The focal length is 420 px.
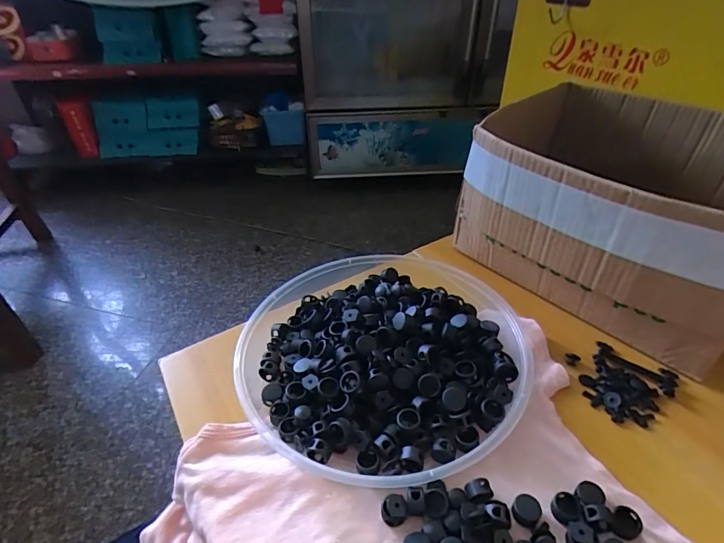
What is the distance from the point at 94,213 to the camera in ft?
5.158

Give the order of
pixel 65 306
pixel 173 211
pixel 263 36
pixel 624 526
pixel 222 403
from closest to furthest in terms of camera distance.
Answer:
pixel 624 526, pixel 222 403, pixel 65 306, pixel 263 36, pixel 173 211

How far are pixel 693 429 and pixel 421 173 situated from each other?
4.451 ft

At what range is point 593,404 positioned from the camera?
33.3cm

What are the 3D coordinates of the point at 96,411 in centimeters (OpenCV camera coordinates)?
(-59.6, 31.5, 93.6)

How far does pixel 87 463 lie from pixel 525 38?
3.636 ft

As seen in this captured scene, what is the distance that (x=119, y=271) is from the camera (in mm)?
1309

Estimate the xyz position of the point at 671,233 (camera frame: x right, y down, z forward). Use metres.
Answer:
(0.221, -0.027, 0.297)

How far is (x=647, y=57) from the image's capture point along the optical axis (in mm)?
476

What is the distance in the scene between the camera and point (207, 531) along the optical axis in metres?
0.273

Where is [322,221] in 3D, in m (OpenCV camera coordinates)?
(-0.157, -0.198, 1.651)

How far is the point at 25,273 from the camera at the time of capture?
131.1cm

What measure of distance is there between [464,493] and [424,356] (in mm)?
97

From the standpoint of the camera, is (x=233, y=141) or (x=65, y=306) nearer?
(x=65, y=306)

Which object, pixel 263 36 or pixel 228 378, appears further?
pixel 263 36

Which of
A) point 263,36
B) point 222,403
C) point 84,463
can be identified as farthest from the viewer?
point 263,36

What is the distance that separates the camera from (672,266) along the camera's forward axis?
1.016ft

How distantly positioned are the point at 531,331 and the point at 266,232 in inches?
46.94

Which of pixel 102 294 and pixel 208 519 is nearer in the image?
pixel 208 519

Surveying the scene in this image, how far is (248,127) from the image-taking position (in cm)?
157.8

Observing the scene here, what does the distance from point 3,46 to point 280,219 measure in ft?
3.388

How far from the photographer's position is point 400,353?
0.335m

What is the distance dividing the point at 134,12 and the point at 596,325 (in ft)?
5.037
